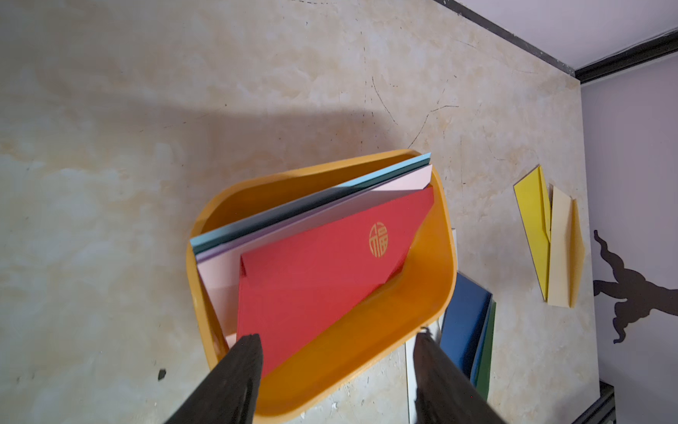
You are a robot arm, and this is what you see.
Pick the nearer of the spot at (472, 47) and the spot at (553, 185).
spot at (472, 47)

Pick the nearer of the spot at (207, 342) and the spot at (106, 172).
spot at (207, 342)

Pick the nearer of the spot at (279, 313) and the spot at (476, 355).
spot at (279, 313)

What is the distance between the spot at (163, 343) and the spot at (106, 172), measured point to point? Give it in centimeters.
13.0

